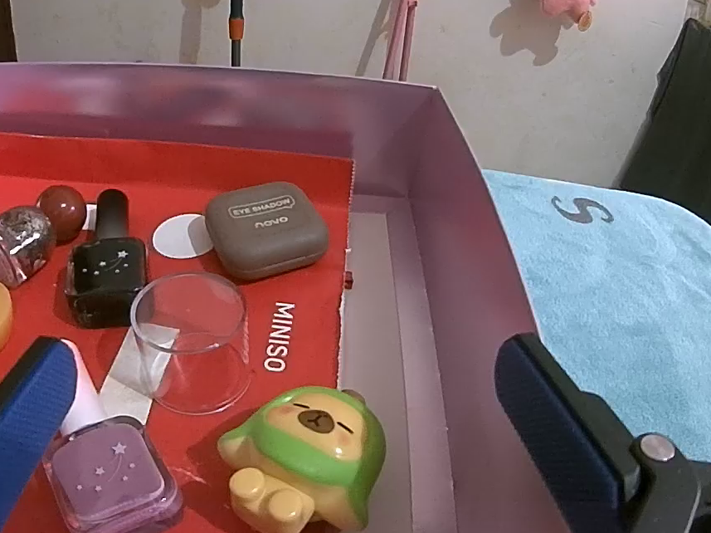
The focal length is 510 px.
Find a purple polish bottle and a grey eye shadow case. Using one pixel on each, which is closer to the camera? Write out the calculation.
Purple polish bottle: at (118, 496), depth ≈ 11.7 cm
Grey eye shadow case: at (265, 231), depth ≈ 21.2 cm
Depths: 11.7 < 21.2
Closer: purple polish bottle
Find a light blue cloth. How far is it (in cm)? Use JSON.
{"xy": [662, 324], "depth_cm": 19.7}
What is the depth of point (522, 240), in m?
0.250
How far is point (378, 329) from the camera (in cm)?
20.0
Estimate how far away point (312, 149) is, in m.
0.261
